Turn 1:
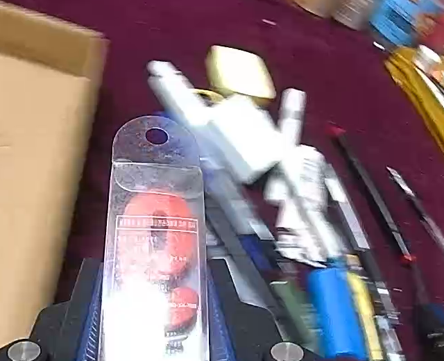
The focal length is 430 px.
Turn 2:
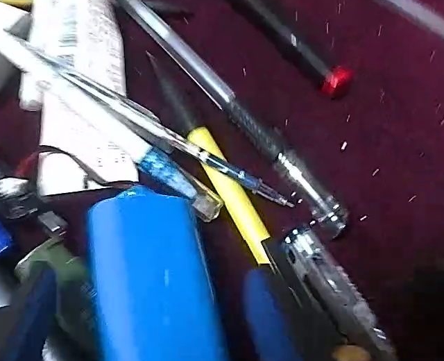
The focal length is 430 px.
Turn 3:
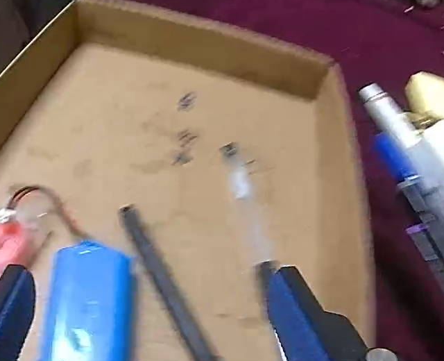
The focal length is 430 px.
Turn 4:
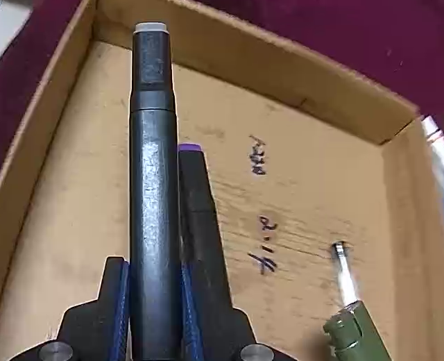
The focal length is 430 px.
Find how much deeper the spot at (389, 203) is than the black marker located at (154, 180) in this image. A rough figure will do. 0.12 metres
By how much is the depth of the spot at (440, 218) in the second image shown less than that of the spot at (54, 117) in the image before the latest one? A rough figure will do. 0.10 metres
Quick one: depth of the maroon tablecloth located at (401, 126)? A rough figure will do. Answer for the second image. 0.18 metres
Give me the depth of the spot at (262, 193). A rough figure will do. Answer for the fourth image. 0.21 metres
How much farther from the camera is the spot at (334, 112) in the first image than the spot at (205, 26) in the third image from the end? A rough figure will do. 0.25 metres
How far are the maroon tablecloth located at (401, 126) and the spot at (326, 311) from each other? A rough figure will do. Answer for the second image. 0.09 metres
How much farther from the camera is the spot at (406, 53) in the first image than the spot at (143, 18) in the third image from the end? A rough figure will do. 0.42 metres
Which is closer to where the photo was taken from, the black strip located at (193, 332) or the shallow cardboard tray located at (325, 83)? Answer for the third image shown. The black strip
